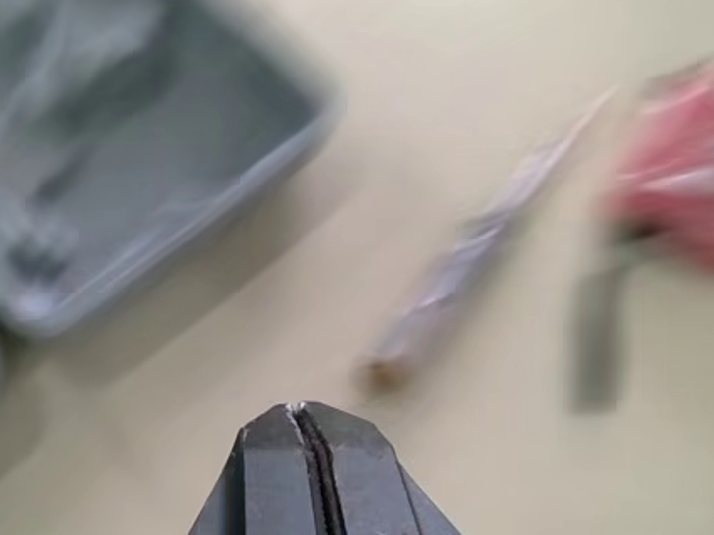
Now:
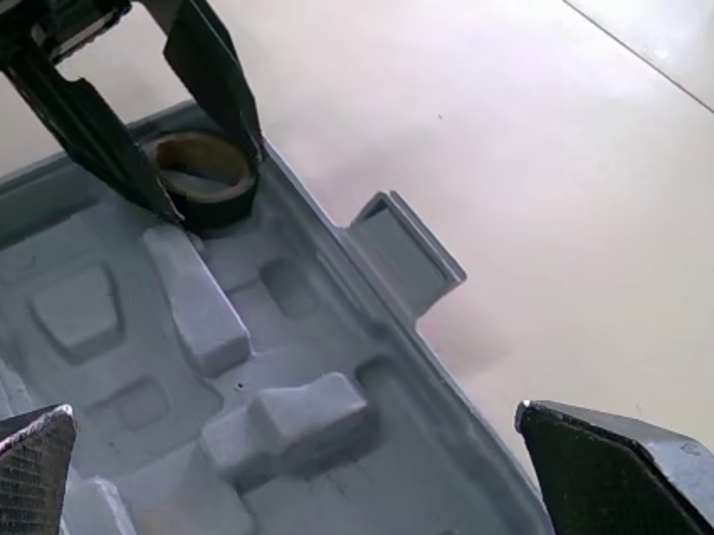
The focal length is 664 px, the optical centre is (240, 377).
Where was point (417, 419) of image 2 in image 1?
[210, 55]
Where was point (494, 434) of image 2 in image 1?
[269, 47]
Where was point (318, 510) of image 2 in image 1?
[133, 140]
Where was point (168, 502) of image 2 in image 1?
[3, 150]
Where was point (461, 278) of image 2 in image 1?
out of view
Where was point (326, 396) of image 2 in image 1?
[126, 39]
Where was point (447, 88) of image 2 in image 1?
out of view
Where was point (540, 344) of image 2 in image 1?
out of view
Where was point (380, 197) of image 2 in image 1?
out of view
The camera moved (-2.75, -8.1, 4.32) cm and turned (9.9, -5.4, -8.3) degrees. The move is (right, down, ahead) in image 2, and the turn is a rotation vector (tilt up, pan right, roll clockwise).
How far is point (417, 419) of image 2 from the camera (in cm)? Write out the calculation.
Match in image 1: (210, 55)
Lens distortion: small
Corrected for the turn = (210, 55) rotated by (-9.9, 5.4, 8.3) degrees = (308, 189)
Shift in y = 189 - 419 = -230 px
Pixels from centre = 189 - 377 = -188 px
Depth = (focal length * move down - pixels from centre * move ahead) / shift = (664 * (-8.1) - (-188) * 4.32) / (-230) = (-5378.4 - (-812.16)) / (-230) = -4566.24 / (-230) = 19.9 cm
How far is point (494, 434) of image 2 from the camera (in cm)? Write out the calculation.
Match in image 1: (269, 47)
Lens distortion: small
Corrected for the turn = (269, 47) rotated by (-9.9, 5.4, 8.3) degrees = (365, 188)
Shift in y = 188 - 434 = -246 px
Pixels from centre = 188 - 377 = -189 px
Depth = (focal length * move down - pixels from centre * move ahead) / shift = (664 * (-8.1) - (-189) * 4.32) / (-246) = (-5378.4 - (-816.48)) / (-246) = -4561.92 / (-246) = 18.5 cm
